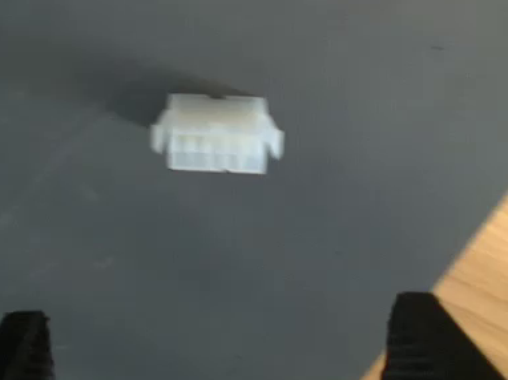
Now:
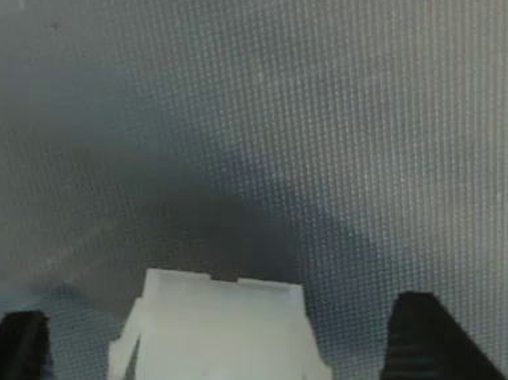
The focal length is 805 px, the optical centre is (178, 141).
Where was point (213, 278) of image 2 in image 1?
[210, 97]
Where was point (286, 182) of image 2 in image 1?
[250, 31]
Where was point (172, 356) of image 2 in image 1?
[191, 122]
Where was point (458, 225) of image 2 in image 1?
[349, 50]
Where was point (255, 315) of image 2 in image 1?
[237, 108]
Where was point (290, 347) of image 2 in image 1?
[257, 118]
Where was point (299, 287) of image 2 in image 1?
[261, 98]
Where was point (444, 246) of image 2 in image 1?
[343, 65]
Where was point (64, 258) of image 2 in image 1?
[122, 91]
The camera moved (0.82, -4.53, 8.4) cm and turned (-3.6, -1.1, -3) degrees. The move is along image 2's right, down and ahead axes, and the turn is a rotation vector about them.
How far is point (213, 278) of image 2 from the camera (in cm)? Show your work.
Match in image 1: (210, 97)
Lens distortion: small
Without the rotation = (210, 97) rotated by (3.6, 1.1, 3) degrees = (229, 48)
Shift in y = 48 − 278 = -230 px
Pixels from centre = 48 − 141 = -93 px
Depth = (focal length × move down − pixels from centre × move ahead) ÷ shift = (805 × (-4.53) − (-93) × 8.4) ÷ (-230) = (-3646.65 − (-781.2)) ÷ (-230) = -2865.45 ÷ (-230) = 12.5 cm
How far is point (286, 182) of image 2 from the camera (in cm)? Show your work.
Match in image 1: (250, 31)
Lens distortion: small
Without the rotation = (250, 31) rotated by (3.6, 1.1, 3) degrees = (274, -17)
Shift in y = -17 − 182 = -199 px
Pixels from centre = -17 − 141 = -158 px
Depth = (focal length × move down − pixels from centre × move ahead) ÷ shift = (805 × (-4.53) − (-158) × 8.4) ÷ (-199) = (-3646.65 − (-1327.2)) ÷ (-199) = -2319.45 ÷ (-199) = 11.7 cm
